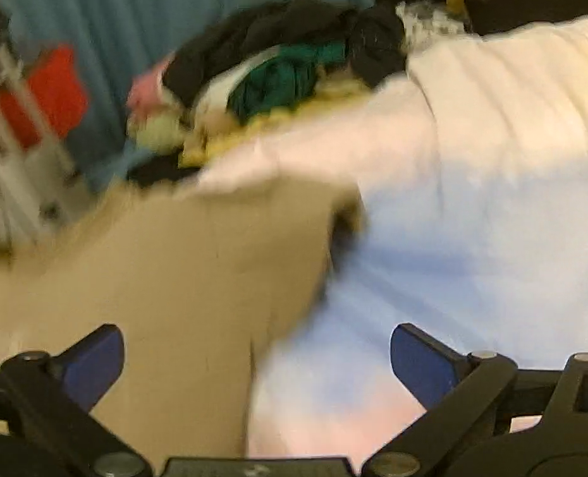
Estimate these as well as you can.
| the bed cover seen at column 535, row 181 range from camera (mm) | 312 |
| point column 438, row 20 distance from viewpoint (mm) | 1145 |
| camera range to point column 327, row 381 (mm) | 248 |
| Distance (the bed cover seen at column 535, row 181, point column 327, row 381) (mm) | 209 |
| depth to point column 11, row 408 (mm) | 73 |
